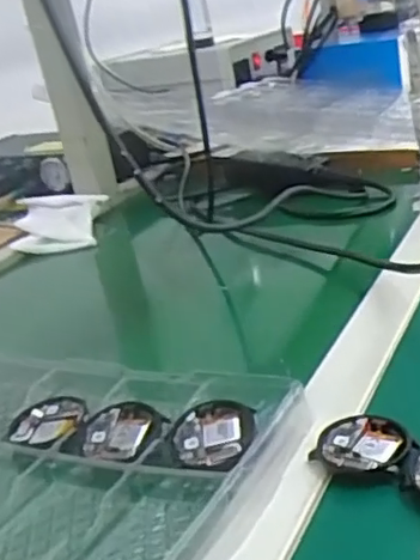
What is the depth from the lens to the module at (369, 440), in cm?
35.2
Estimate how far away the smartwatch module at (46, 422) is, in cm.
42.0
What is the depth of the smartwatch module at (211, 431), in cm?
36.8
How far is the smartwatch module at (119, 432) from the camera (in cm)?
39.0
